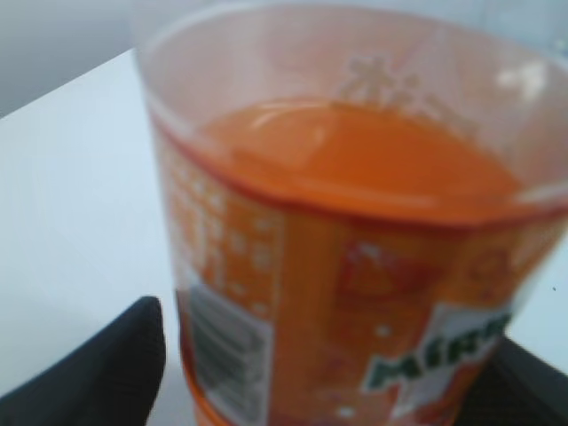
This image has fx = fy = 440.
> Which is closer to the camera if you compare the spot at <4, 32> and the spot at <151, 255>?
spot at <151, 255>
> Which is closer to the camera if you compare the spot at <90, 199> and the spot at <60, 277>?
spot at <60, 277>
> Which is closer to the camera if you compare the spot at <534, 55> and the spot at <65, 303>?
spot at <65, 303>
